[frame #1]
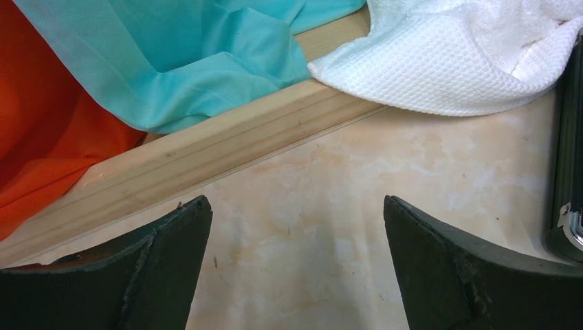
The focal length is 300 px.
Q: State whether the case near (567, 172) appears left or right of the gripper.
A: right
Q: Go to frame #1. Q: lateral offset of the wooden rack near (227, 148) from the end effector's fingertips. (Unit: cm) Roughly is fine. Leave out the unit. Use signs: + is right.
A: -5
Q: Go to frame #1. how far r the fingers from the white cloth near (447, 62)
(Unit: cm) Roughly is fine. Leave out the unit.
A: 16
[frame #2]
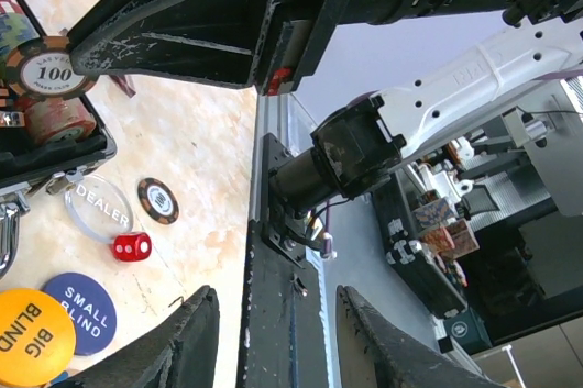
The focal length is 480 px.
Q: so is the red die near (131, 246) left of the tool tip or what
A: yep
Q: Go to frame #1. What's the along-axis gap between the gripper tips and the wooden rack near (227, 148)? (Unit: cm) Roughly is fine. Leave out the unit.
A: 7
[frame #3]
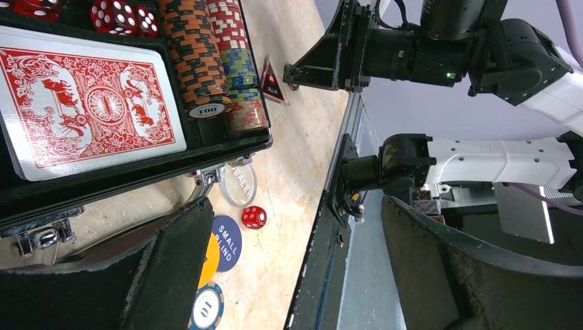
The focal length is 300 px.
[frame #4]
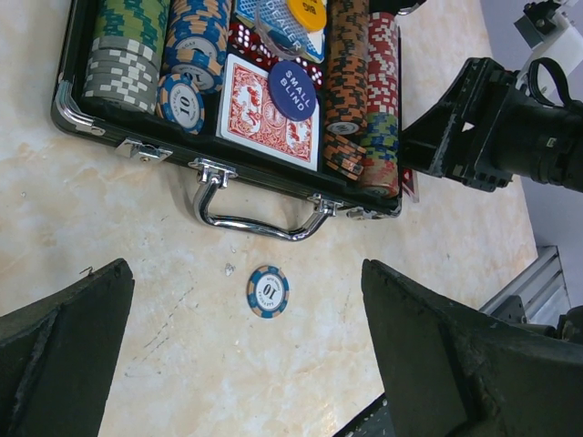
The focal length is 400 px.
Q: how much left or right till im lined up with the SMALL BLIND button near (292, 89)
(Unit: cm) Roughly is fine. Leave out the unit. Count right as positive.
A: 3
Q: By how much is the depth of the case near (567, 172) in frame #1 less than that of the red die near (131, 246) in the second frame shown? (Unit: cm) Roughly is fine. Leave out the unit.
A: 11
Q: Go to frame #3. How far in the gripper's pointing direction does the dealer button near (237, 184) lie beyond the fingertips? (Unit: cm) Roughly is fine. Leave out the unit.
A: 9
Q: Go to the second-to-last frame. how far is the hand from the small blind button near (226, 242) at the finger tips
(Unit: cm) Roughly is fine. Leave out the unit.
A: 14
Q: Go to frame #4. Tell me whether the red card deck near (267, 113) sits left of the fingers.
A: nope
